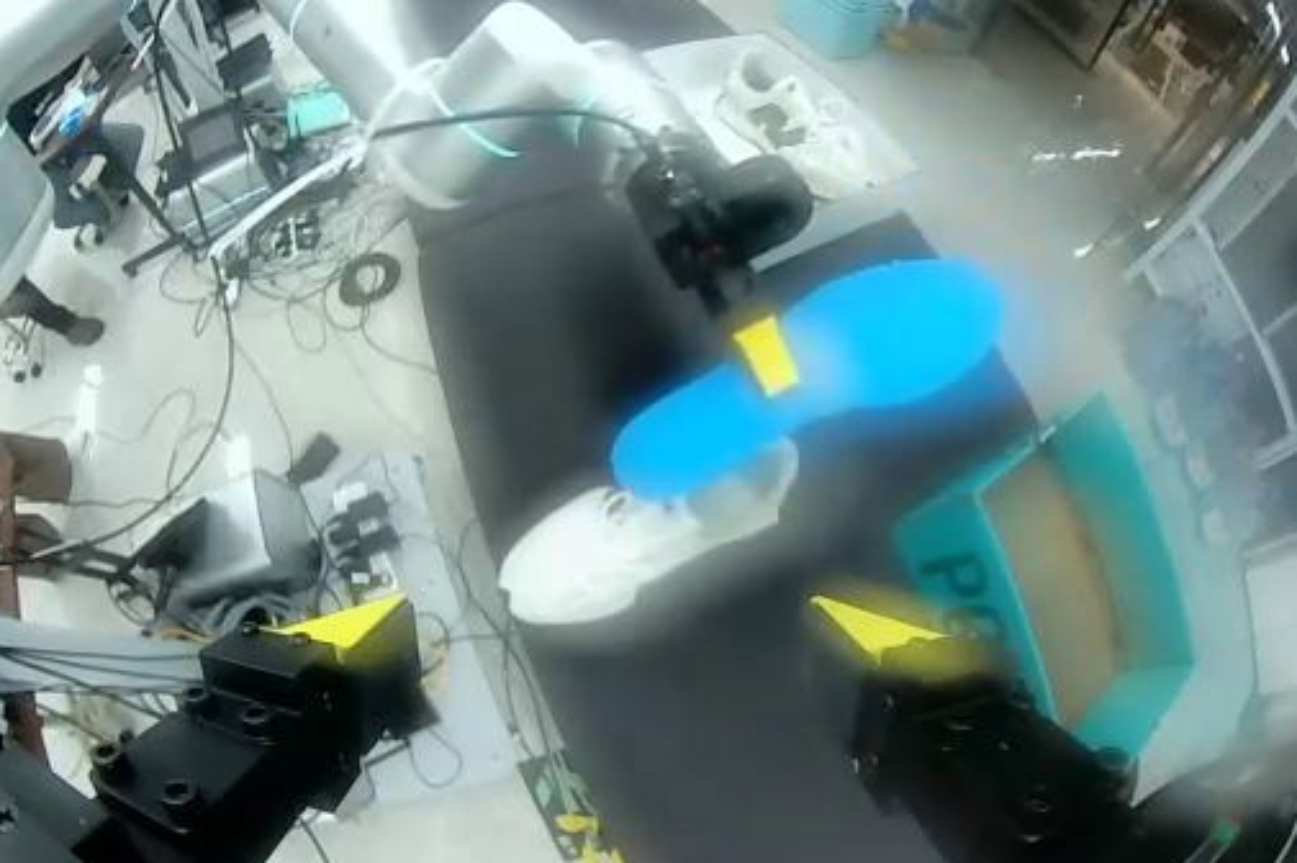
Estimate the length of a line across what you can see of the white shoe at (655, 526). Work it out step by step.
Physical size ~ 27.6 cm
Opposite edges: (509, 600), (796, 456)
Apparent size = sqrt((796 - 509)**2 + (600 - 456)**2) = 321 px
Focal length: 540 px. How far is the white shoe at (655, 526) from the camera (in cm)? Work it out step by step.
Depth = focal length * physical size / apparent size = 540 * 27.6 / 321 = 46.4 cm
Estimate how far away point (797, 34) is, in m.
2.209
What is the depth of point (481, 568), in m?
1.192
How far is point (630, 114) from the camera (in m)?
0.362
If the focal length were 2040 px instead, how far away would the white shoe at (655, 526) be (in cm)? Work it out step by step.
Depth = focal length * physical size / apparent size = 2040 * 27.6 / 321 = 175.4 cm
